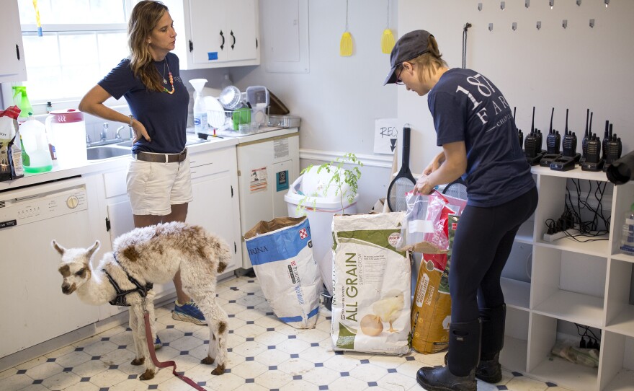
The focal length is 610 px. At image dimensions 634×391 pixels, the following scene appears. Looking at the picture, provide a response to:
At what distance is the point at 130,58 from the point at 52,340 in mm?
1482

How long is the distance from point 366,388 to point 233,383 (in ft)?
1.98

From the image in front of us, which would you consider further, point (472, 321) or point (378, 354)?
point (378, 354)

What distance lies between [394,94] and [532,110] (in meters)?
0.99

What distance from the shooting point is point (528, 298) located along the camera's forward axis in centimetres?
286

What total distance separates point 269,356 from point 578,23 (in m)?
2.11

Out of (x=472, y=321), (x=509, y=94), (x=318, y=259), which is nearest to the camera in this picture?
(x=472, y=321)

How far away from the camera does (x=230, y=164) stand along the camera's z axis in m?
3.79

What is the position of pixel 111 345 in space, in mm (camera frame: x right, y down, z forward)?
(-1068, 780, 3174)

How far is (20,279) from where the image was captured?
289cm

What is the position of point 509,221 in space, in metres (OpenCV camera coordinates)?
(0.75, 0.10, 2.38)

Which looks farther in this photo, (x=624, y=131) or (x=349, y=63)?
(x=349, y=63)

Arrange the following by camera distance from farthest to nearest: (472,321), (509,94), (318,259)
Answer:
1. (318,259)
2. (509,94)
3. (472,321)

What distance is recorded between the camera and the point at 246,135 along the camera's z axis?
3848mm

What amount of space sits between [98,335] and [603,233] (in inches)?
102

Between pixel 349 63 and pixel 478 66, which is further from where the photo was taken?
pixel 349 63

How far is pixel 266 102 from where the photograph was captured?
4172 mm

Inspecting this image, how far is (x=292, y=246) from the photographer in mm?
3225

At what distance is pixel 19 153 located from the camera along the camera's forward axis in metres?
2.84

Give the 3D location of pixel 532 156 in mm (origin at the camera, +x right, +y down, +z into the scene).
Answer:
(941, -168, 2666)

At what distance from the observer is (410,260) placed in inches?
116

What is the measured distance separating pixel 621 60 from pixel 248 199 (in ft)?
7.43

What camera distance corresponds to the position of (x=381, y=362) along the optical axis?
9.61 ft
